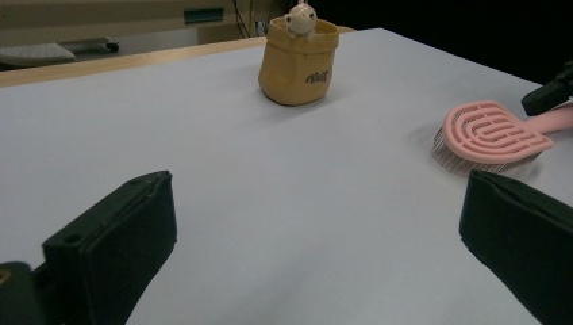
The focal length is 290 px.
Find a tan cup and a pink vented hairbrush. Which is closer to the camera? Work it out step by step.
Tan cup: pixel (295, 73), depth: about 30.4 cm
Pink vented hairbrush: pixel (485, 141), depth: about 26.5 cm
Depths: 26.5 < 30.4
Answer: pink vented hairbrush
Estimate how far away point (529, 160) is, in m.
0.279
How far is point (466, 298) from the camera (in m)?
0.173
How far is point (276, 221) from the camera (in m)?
0.202
